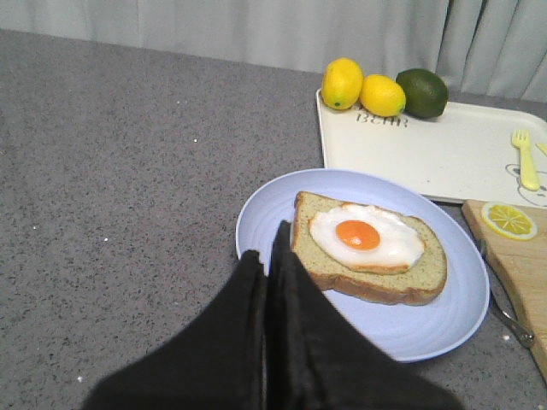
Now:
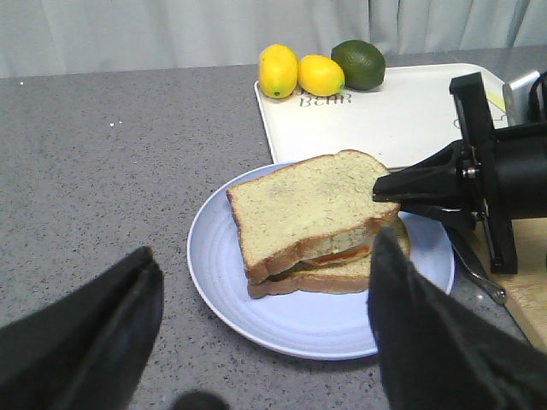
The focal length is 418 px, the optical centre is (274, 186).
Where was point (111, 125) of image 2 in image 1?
[177, 102]
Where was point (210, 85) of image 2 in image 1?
[274, 85]
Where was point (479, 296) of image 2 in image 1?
[506, 337]
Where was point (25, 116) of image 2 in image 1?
[100, 78]
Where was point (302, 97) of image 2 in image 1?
[359, 113]
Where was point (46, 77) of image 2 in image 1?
[124, 47]
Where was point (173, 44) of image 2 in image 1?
[247, 40]
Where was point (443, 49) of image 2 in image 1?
[505, 95]
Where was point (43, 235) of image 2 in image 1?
[103, 188]
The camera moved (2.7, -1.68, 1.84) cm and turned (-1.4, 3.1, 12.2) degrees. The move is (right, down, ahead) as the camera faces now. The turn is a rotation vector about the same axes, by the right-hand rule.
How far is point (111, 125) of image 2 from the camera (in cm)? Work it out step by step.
Same point in image 1: (177, 102)
Lens distortion: small
With the camera's turn undone = (177, 102) rotated by (1.4, -3.1, -12.2) degrees = (135, 115)
Shift in x = 135 - 111 = 24 px
Pixels from centre = 135 - 274 = -139 px
Depth = (focal length · move right - pixels from centre · move ahead) / shift = (418 · 2.7 - (-139) · 1.84) / 24 = (1128.6 - (-255.76)) / 24 = 1384.36 / 24 = 57.7 cm
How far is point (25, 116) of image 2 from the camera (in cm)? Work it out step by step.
Same point in image 1: (100, 78)
Lens distortion: small
With the camera's turn undone = (100, 78) rotated by (1.4, -3.1, -12.2) degrees = (51, 107)
Shift in x = 51 - 25 = 26 px
Pixels from centre = 51 - 274 = -223 px
Depth = (focal length · move right - pixels from centre · move ahead) / shift = (418 · 2.7 - (-223) · 1.84) / 26 = (1128.6 - (-410.32)) / 26 = 1538.92 / 26 = 59.2 cm
